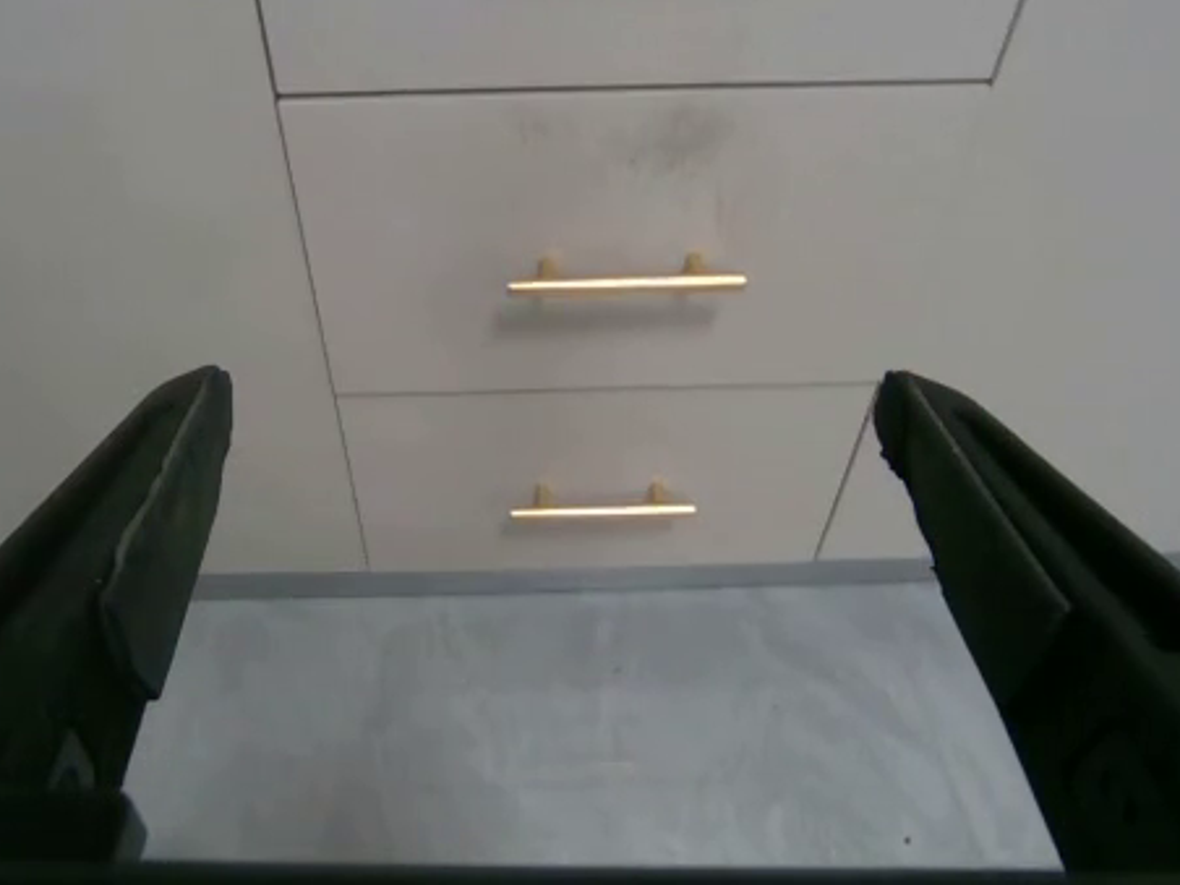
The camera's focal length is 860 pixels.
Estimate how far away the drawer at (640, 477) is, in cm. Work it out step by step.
True size: about 41.4 cm
Opposite edges: (355, 485), (840, 473)
Size in the image = sqrt((840 - 355)^2 + (485 - 473)^2) = 485 px
Depth = focal length * true size / size in the image = 860 * 41.4 / 485 = 73.4 cm
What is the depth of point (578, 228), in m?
0.55
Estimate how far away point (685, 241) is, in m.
0.56
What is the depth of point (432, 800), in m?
0.66
